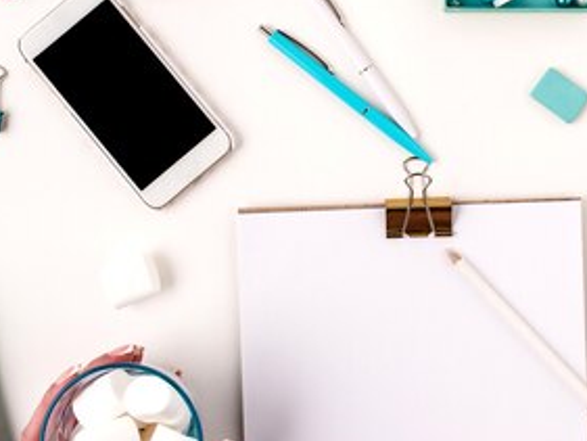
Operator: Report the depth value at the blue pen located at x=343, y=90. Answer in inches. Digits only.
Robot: 45.0
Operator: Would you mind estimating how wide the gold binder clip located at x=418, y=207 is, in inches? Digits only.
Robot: 1.6
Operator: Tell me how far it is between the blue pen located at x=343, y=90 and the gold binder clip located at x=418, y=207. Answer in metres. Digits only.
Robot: 0.084
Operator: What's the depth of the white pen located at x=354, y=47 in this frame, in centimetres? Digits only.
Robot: 114.5
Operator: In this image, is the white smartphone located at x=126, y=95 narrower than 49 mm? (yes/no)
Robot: no
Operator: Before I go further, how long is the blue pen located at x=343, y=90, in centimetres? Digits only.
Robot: 13.0
